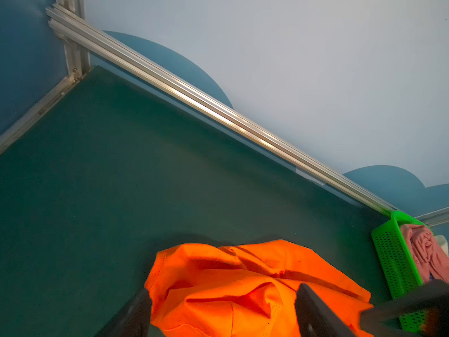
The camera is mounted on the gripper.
How far is the cloth at pixel (221, 291) displaced sideways from the gripper fingers? Right: 0.001 m.
what's the forward distance to the cloth at pixel (221, 291) from the fingertips along the gripper's pointing direction 0.112 m.
